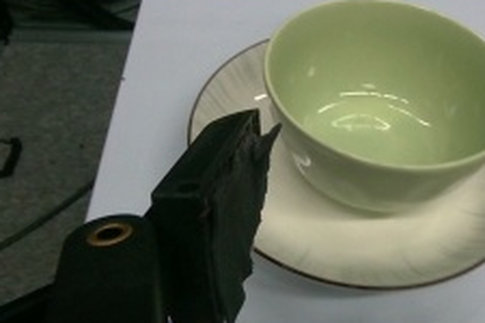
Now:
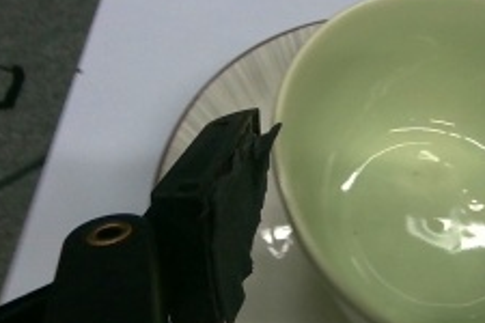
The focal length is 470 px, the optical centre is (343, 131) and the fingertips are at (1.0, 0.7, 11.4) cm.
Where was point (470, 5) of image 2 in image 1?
[385, 8]
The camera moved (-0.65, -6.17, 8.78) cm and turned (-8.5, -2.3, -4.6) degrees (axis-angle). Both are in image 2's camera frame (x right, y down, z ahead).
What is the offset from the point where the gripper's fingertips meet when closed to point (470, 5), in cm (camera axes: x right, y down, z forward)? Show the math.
Match in image 1: (385, 8)
Lens distortion: small
With the camera's turn undone = (385, 8) rotated by (8.5, 2.3, 4.6) degrees = (420, -66)
Disparity in y = -66 - 5 = -71 px
Pixels from centre = -66 - 131 = -197 px
Depth = (focal length * move down - pixels from centre * move ahead) / disparity = (470 * (-6.17) - (-197) * 8.78) / (-71) = (-2899.9 - (-1729.66)) / (-71) = -1170.24 / (-71) = 16.5 cm
Right of the camera = (x - centre x) * depth / focal length = (470 - 343) * 16.5 / 470 = 4.5 cm
Down from the camera = (y - centre y) * depth / focal length = (5 - 131) * 16.5 / 470 = -4.4 cm
Offset = (right, down, depth) - fingertips = (4.5, -4.4, 16.5) - (1.0, 0.7, 11.4) = (3.5, -5.1, 5.1) cm
Between the fingers? no
